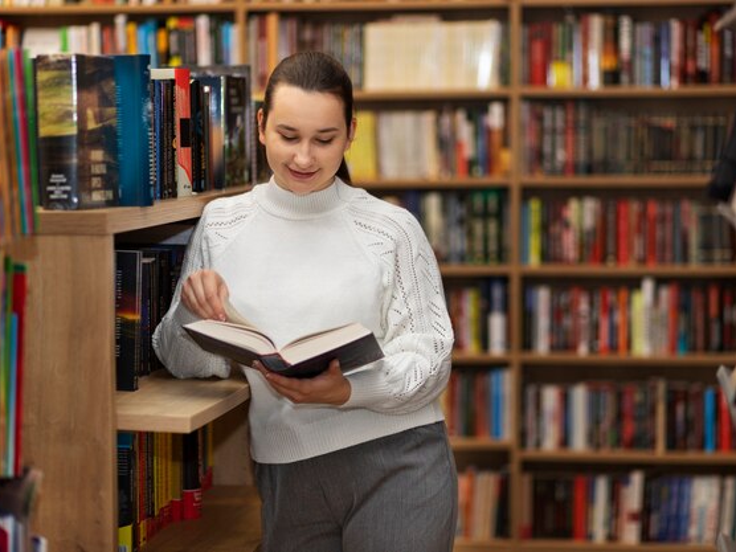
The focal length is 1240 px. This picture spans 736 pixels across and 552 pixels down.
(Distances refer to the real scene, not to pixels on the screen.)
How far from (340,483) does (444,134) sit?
2.39m

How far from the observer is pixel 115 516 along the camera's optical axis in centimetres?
175

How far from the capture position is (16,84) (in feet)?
4.39

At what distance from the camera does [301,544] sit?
201 cm

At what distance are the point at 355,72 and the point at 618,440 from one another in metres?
1.54

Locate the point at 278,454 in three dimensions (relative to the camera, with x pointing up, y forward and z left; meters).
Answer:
(-0.29, 1.98, 0.14)

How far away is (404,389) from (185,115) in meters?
0.65

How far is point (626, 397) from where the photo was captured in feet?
13.8

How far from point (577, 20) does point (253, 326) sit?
105 inches

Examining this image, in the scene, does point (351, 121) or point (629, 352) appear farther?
point (629, 352)

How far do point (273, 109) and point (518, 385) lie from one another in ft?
8.05

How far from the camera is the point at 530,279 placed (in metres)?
4.33

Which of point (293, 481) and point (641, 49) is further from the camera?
point (641, 49)

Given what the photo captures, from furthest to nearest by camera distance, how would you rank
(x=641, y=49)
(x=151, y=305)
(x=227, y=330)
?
(x=641, y=49)
(x=151, y=305)
(x=227, y=330)

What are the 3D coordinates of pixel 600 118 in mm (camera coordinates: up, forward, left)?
(530, 4156, -782)

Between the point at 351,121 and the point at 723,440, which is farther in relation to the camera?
the point at 723,440

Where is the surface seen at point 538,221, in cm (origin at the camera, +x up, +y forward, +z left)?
(18, 419, -58)

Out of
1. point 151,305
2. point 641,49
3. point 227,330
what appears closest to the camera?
point 227,330

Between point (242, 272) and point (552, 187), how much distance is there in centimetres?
256

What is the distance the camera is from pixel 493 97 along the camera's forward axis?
13.7 feet

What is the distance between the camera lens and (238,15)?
418 cm

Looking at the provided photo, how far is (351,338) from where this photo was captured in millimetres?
1673

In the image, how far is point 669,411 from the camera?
4186 millimetres
